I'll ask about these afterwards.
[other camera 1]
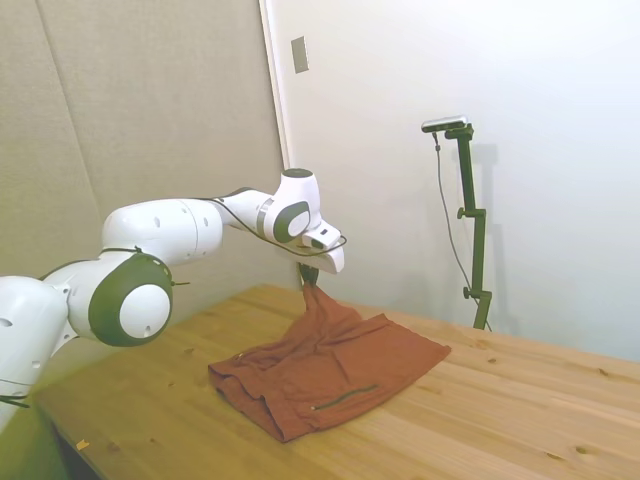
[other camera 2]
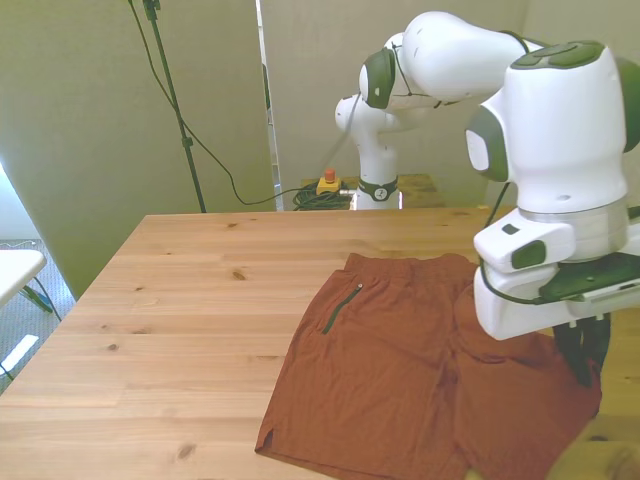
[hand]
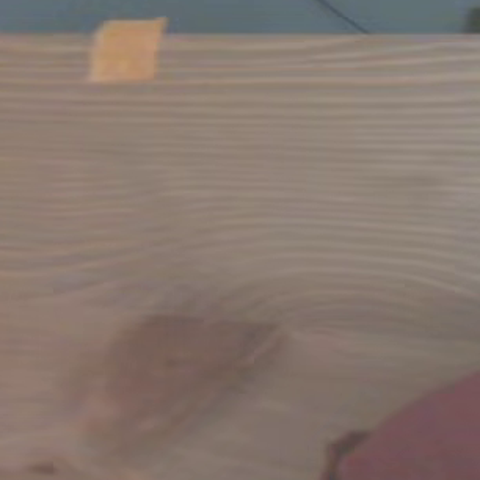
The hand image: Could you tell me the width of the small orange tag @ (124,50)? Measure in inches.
0.9
